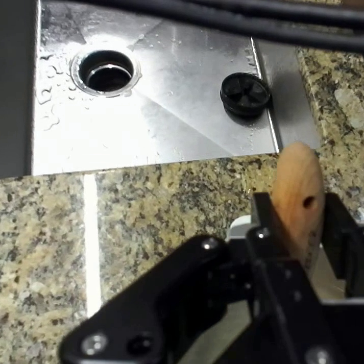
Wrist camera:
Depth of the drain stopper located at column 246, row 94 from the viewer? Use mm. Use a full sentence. The drain stopper located at column 246, row 94 has a depth from the camera of 632 millimeters.
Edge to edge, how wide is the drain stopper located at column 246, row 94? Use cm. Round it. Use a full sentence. The drain stopper located at column 246, row 94 is roughly 9 centimeters across.
